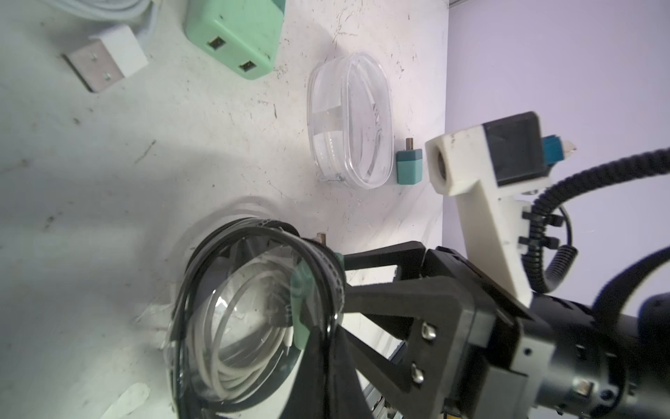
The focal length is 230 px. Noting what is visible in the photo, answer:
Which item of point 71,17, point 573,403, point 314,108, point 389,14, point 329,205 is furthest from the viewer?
point 389,14

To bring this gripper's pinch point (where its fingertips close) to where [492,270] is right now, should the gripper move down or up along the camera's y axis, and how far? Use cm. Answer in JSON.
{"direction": "up", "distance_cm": 1.8}

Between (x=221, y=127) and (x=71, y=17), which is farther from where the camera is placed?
(x=221, y=127)

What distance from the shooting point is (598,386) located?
0.11m

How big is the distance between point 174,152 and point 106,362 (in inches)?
3.50

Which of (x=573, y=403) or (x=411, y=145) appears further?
(x=411, y=145)

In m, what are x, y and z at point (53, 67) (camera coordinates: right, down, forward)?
(-0.098, -0.047, 0.084)

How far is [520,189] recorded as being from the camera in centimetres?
11.4

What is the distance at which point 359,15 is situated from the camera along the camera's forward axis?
0.818 ft

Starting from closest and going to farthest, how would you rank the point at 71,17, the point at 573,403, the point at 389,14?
the point at 71,17 < the point at 573,403 < the point at 389,14

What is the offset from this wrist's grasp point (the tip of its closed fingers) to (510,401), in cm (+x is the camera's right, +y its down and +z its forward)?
(7.3, 2.3, 0.0)

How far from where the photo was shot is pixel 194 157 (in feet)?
0.40

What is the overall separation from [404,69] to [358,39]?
14.5cm

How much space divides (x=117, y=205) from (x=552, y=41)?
0.79 m

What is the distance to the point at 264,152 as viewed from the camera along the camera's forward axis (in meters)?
0.16

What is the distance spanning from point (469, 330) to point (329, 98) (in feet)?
0.52

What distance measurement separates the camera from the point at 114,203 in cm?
9.8

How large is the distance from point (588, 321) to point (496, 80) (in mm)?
630

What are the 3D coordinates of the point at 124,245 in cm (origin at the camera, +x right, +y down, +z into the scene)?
(-8.8, 1.5, 10.1)

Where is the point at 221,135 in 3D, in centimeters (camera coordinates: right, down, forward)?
(-6.1, -3.8, 13.3)

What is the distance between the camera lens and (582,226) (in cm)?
50.1

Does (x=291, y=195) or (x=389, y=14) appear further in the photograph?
(x=389, y=14)

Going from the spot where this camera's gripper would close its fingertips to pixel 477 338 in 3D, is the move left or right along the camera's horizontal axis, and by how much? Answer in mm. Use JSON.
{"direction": "right", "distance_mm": 63}

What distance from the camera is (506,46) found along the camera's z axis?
56.5cm

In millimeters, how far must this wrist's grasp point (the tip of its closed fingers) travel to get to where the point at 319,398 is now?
35

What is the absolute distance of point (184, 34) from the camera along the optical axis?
11.7 cm
